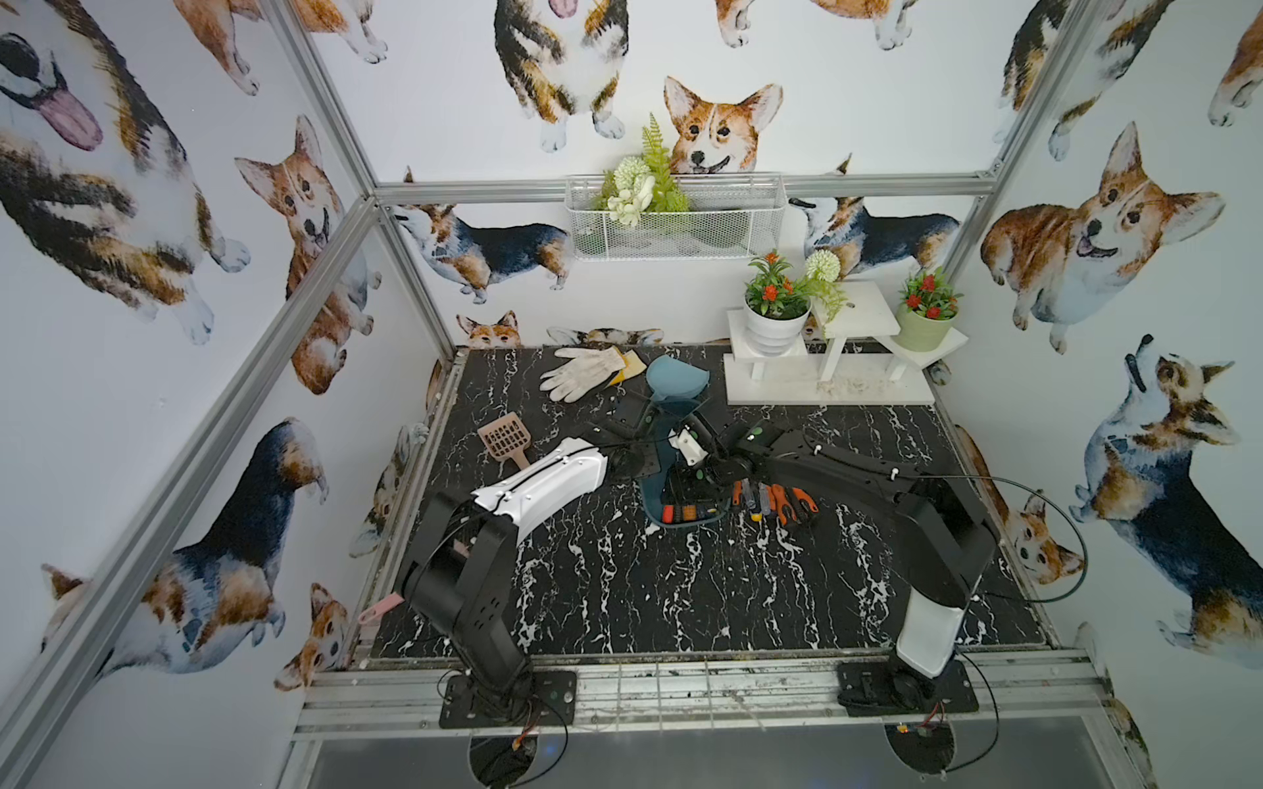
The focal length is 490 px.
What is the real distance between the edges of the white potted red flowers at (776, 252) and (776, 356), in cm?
20.3
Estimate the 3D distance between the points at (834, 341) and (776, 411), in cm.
19.8
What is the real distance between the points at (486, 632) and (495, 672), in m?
0.16
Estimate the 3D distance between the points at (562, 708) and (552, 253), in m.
0.85
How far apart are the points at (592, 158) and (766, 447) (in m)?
0.61
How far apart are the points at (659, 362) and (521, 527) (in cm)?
74.2
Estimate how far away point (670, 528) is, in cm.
91.6
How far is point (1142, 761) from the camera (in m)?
0.70
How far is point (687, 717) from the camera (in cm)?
74.2
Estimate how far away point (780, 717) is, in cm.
74.3
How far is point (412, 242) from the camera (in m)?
1.04
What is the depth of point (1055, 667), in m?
0.78
